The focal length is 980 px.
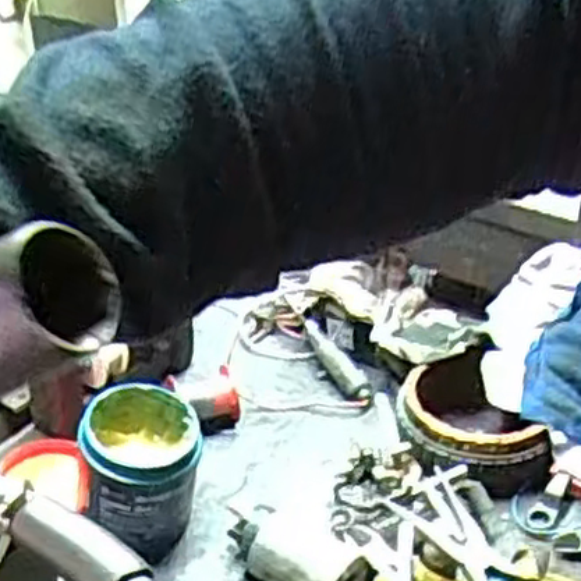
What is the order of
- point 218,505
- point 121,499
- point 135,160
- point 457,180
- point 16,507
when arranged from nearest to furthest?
point 135,160
point 457,180
point 16,507
point 121,499
point 218,505

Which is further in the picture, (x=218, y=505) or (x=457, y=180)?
(x=218, y=505)

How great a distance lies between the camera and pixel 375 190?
1.036 feet

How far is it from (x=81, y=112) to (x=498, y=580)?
20.59 inches

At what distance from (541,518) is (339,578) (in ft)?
0.62

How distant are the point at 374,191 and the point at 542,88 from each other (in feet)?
0.20

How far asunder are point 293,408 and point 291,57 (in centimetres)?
61.3

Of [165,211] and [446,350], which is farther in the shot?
[446,350]

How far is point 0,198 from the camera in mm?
241

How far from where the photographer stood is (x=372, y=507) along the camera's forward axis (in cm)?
75.4

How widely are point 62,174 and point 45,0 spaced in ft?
2.99

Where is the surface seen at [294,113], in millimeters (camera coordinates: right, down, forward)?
(1, -50, 289)

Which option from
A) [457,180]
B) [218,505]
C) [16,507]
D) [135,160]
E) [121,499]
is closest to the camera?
[135,160]

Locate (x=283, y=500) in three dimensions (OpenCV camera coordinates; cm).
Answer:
(-0.5, 17.0, 78.0)

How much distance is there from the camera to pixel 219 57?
0.903 ft

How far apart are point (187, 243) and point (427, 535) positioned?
0.48m

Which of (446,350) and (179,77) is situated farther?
(446,350)

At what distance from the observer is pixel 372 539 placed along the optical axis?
0.72 metres

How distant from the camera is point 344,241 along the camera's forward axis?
1.052 feet

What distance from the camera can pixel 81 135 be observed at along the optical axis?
0.26 metres

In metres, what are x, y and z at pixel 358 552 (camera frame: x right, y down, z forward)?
(0.050, 0.191, 0.705)

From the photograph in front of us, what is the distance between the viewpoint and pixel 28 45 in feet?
3.69

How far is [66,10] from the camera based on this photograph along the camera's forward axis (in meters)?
1.10
